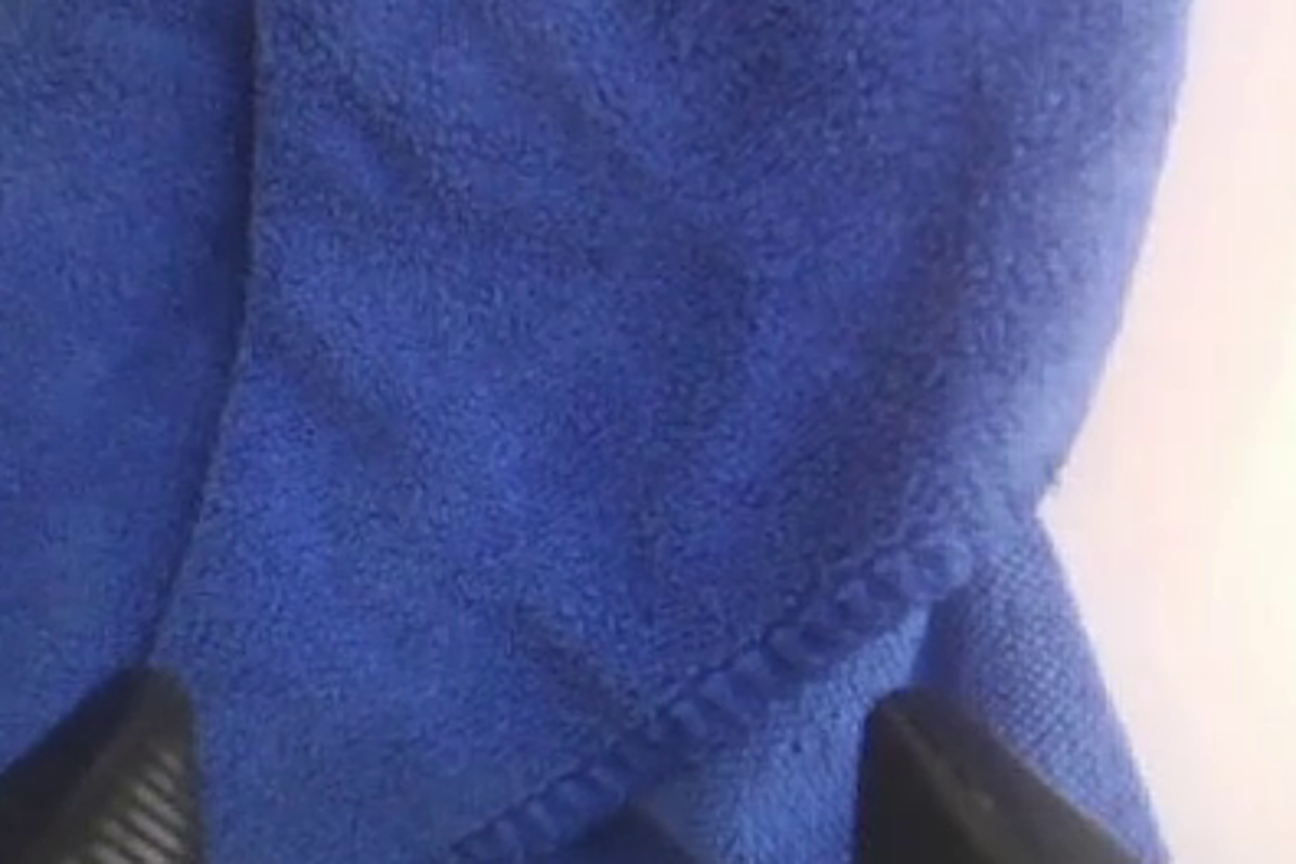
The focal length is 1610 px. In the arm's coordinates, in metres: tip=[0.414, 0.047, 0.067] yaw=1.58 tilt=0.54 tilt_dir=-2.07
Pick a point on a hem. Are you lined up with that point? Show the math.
Hem: pixel (793, 659)
Going straight down, the gripper lands at: (714, 673)
Offset right in the picture ≈ 0.007 m
Offset up in the picture ≈ 0.003 m
Picture right, in the arm's axes = (cos(yaw), sin(yaw)) = (cos(1.58), sin(1.58)) = (-0.009, 1.000)
Picture up, in the arm's axes = (-sin(yaw), cos(yaw)) = (-1.000, -0.009)
Move = offset right × picture right + offset up × picture up = 0.007 × (-0.009, 1.000) + 0.003 × (-1.000, -0.009) = (-0.003, 0.007) m
New position = tip + move = (0.414, 0.047) + (-0.003, 0.007) = (0.411, 0.054) m
Length of the move = √((-0.003)² + 0.007²) = 0.008 m
Lined up (within 0.02 m)? 0.008 < 0.02, so yes
